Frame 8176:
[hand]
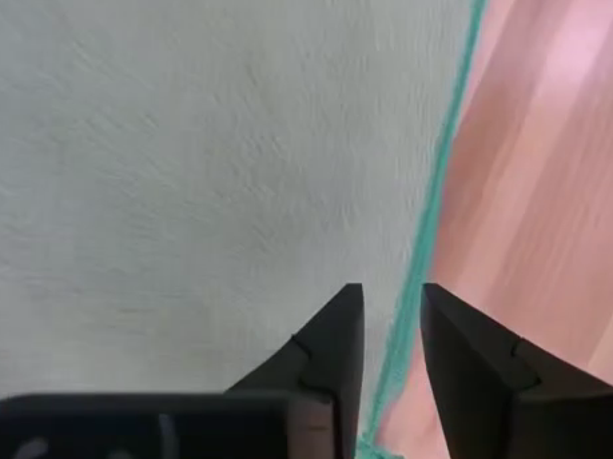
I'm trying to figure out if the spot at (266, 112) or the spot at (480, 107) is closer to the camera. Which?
The spot at (266, 112).
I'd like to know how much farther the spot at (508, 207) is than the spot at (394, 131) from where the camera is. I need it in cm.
About 2.7 centimetres.
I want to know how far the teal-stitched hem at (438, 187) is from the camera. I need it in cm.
About 14.0 centimetres.
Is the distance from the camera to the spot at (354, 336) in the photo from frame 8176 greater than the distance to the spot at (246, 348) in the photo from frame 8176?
No.
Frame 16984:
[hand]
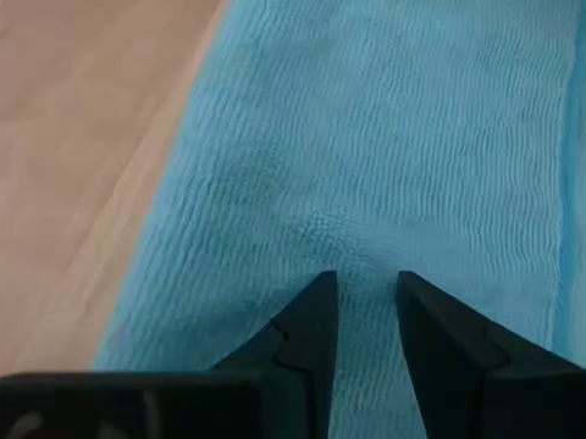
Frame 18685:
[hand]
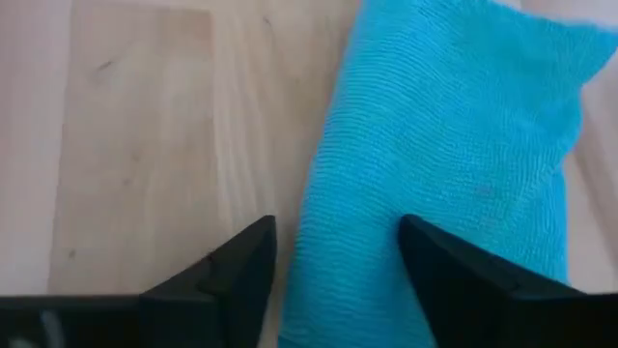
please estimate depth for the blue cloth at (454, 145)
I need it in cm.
About 12.5 centimetres.
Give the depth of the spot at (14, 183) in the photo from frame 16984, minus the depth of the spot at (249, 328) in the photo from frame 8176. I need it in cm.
-2.7 centimetres.
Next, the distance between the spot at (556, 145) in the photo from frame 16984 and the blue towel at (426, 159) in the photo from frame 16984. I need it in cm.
About 5.6 centimetres.
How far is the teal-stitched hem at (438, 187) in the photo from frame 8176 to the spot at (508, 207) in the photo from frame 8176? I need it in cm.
About 3.5 centimetres.
